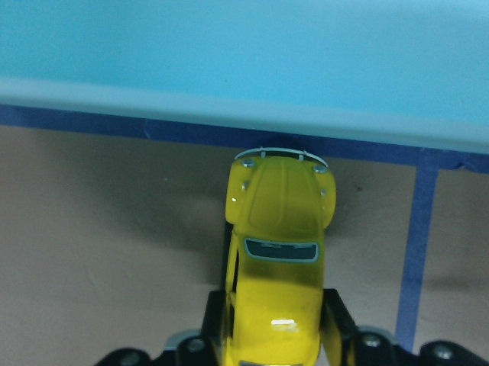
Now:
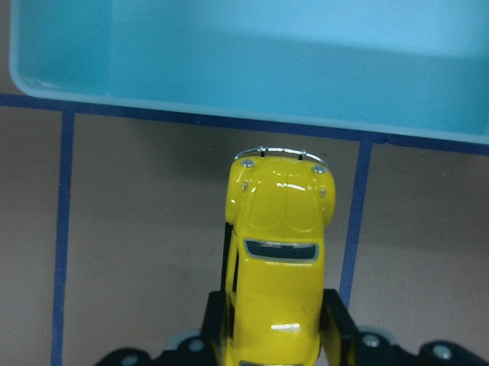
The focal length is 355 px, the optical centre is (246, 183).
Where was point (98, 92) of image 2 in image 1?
out of view
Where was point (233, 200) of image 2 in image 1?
moved
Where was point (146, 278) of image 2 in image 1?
out of view
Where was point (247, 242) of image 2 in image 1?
moved
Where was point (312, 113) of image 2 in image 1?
[339, 120]
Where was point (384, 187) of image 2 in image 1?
[458, 241]
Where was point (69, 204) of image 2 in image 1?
out of view
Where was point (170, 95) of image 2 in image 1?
[101, 90]
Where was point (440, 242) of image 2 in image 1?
out of view
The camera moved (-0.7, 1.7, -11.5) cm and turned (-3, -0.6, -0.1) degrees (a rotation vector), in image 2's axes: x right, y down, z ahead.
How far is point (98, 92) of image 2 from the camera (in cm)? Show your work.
Match in image 1: out of view, so can't triangulate
Depth by eye ~ 26.7 cm
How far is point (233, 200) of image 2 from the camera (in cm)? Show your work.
Match in image 1: it moved, so can't triangulate
Depth by eye ~ 15.2 cm
